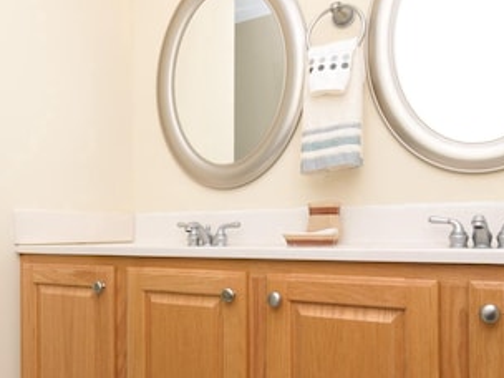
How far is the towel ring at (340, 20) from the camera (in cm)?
148.7
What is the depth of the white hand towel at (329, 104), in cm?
146.3
